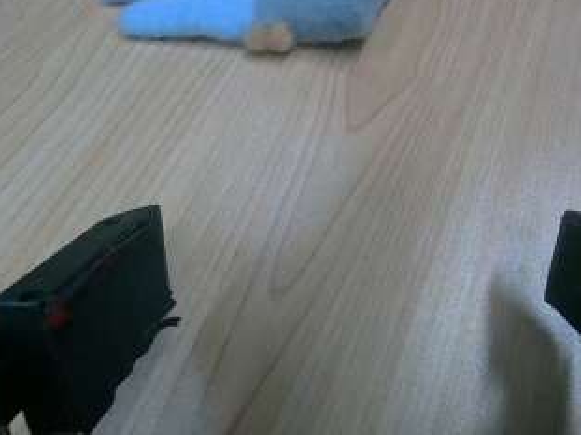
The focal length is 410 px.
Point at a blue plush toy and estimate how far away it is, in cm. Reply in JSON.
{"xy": [271, 19], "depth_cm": 14.4}
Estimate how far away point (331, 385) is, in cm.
9.5
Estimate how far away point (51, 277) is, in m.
0.060
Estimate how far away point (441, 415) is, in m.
0.090
